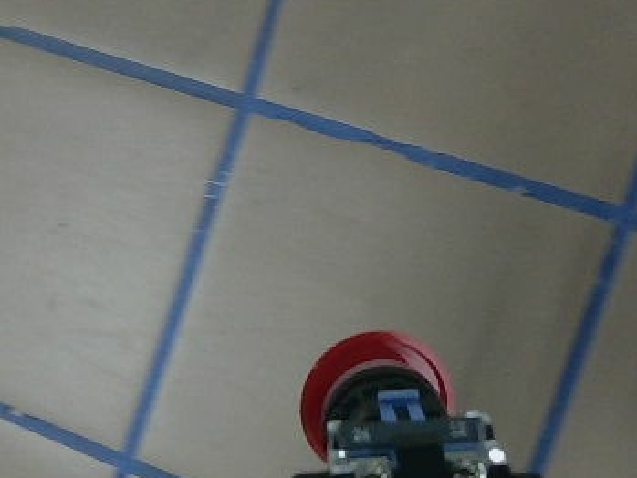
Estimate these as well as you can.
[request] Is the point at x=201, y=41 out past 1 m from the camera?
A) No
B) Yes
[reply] A) No
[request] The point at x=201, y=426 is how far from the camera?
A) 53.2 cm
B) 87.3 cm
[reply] A) 53.2 cm
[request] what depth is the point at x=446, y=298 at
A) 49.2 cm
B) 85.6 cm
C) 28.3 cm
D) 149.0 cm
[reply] A) 49.2 cm
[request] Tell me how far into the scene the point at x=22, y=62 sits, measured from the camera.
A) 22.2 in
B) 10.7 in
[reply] A) 22.2 in
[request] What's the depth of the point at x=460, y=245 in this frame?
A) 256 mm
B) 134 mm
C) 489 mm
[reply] C) 489 mm
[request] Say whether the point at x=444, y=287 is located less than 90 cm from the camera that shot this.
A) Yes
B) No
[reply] A) Yes
